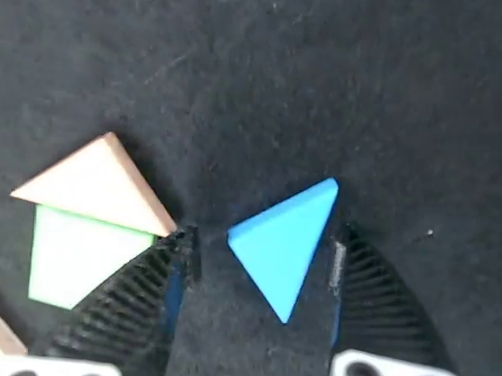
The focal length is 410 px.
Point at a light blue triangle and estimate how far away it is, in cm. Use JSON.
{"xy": [286, 238], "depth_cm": 11.8}
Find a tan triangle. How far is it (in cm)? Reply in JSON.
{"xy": [96, 185], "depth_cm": 11.7}
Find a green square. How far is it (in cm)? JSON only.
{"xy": [78, 253], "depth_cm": 12.6}
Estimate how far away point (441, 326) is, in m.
0.134
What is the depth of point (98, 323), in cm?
8.9
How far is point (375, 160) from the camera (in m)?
0.114
